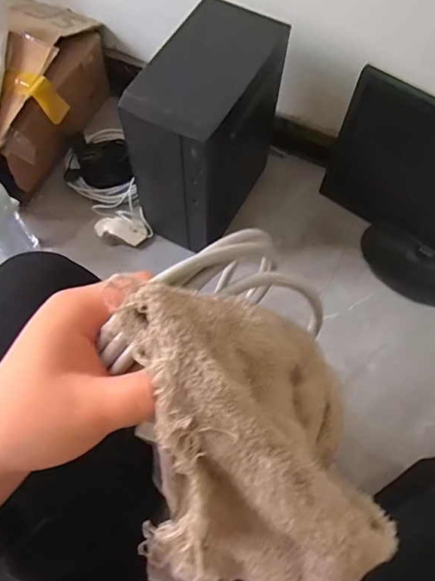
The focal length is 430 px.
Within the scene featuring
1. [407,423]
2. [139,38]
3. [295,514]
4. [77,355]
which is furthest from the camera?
[139,38]

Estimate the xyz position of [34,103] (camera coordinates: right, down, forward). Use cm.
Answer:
(-35.4, -35.6, 84.9)

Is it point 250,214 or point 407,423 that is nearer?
point 407,423

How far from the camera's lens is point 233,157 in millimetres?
753

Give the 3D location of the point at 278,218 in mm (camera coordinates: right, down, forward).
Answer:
(134, -154, 976)

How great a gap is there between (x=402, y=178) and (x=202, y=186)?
461 millimetres

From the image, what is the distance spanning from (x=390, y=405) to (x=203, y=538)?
2.446 feet

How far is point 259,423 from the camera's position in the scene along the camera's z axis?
14.5 centimetres

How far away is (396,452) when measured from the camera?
78.5 centimetres

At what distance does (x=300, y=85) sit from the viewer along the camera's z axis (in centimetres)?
92.8

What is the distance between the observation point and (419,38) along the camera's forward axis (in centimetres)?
84.4

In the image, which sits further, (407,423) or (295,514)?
(407,423)

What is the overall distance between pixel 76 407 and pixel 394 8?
36.22 inches

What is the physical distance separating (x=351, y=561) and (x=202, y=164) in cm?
61.3

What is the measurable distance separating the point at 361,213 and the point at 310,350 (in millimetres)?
856

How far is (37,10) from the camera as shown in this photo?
1.00m

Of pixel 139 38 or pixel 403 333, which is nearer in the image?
pixel 403 333

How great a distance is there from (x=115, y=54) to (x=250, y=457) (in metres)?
1.13

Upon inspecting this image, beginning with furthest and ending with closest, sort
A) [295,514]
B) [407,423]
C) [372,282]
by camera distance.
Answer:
[372,282] → [407,423] → [295,514]

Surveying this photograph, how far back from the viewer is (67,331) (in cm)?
17.6

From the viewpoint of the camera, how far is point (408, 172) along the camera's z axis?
0.93 metres

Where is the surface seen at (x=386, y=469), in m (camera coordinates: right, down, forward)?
(0.307, 0.328, 0.777)

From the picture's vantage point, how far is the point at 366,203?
96.8 cm
